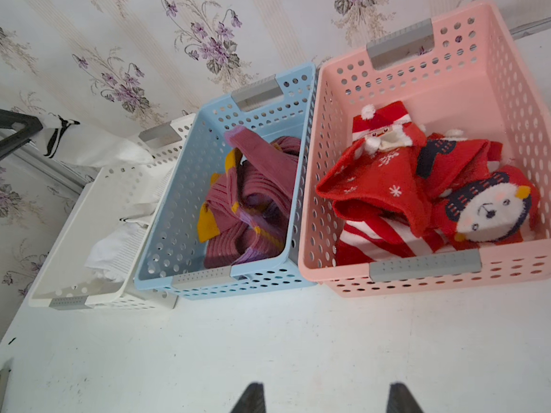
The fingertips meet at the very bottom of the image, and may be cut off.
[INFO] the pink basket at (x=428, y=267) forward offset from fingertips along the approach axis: 13 centimetres
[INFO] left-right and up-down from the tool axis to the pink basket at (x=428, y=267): right 8 centimetres, down 5 centimetres
